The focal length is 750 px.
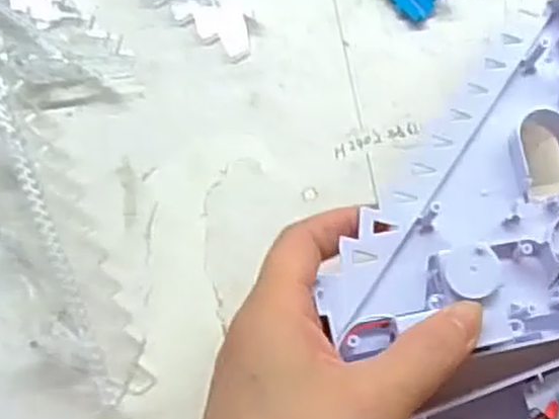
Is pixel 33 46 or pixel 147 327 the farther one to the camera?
pixel 33 46

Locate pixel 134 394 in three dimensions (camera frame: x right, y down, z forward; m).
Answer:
(-0.058, 0.078, 0.331)

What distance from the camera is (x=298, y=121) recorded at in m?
0.354

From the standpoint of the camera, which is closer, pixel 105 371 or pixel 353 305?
pixel 353 305

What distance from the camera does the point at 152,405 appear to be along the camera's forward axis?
0.330 m

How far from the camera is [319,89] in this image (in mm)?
357

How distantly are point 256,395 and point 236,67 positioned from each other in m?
0.175

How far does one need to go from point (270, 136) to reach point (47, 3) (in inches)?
4.46

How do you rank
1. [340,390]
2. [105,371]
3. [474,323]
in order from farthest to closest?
1. [105,371]
2. [474,323]
3. [340,390]

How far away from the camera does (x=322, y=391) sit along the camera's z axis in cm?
23.5

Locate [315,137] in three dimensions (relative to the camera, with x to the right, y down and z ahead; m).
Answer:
(0.018, -0.032, 0.351)

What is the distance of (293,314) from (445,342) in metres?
0.053

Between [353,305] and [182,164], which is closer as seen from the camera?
[353,305]

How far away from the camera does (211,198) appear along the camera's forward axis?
0.350 m

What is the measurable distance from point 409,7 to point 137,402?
8.43 inches

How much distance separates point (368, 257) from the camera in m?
0.294

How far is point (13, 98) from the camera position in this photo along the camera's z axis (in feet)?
1.192

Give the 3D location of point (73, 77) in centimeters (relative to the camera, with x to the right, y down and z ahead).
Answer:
(-8.5, -5.6, 37.1)

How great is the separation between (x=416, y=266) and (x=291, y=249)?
0.174 feet

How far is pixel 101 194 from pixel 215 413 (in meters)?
0.136

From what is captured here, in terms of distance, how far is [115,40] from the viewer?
1.230 ft

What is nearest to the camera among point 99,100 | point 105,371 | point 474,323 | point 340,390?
point 340,390

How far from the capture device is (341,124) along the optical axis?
35.1cm
